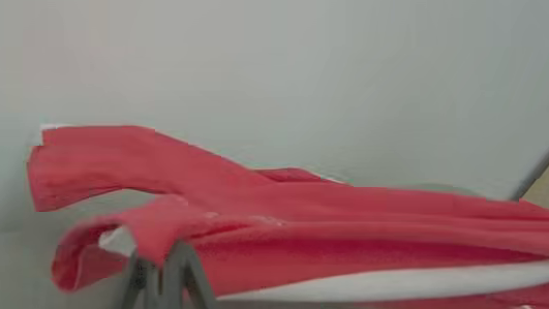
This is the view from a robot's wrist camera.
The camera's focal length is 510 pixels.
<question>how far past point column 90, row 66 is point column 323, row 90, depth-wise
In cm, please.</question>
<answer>Close to 21.8 cm.</answer>
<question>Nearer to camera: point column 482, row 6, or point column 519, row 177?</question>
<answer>Going with point column 482, row 6.</answer>
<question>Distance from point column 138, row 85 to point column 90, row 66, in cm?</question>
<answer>Best guess: 5.1 cm.</answer>
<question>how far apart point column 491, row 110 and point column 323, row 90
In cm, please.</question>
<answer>Best guess: 40.1 cm.</answer>
